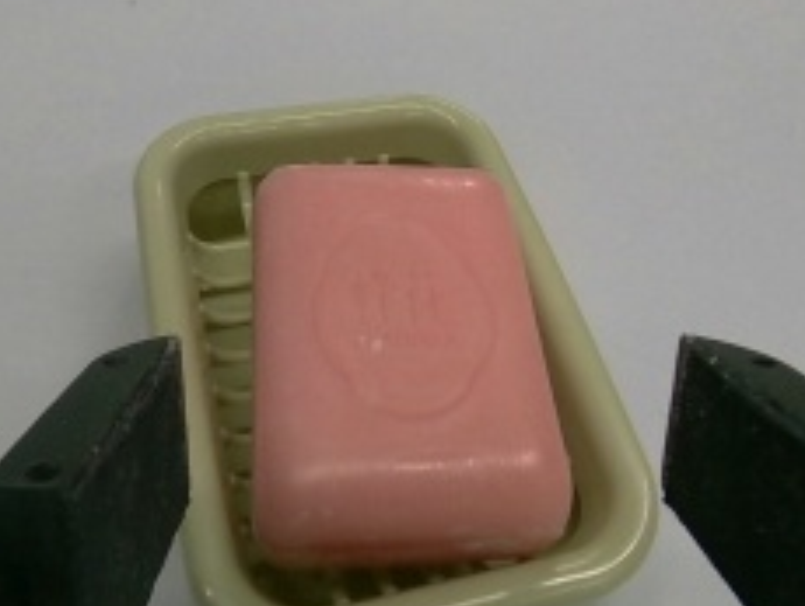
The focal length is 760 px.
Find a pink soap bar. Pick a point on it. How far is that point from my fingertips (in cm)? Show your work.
Where the fingertips would meet: pixel (411, 394), depth ≈ 11.4 cm
Pink soap bar: pixel (411, 457), depth ≈ 12.3 cm
Ahead = object depth - fingertip depth = 12.3 - 11.4 = 0.9 cm
Right of the fingertips ≈ 0.1 cm
Down from the fingertips ≈ 1.1 cm
Straight-line distance = sqrt(ahead^2 + right^2 + down^2) = sqrt(0.9^2 + 0.1^2 + 1.1^2) = 1.4 cm
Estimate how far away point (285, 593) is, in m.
0.13
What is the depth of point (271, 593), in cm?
13.0
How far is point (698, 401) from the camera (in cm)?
9.3
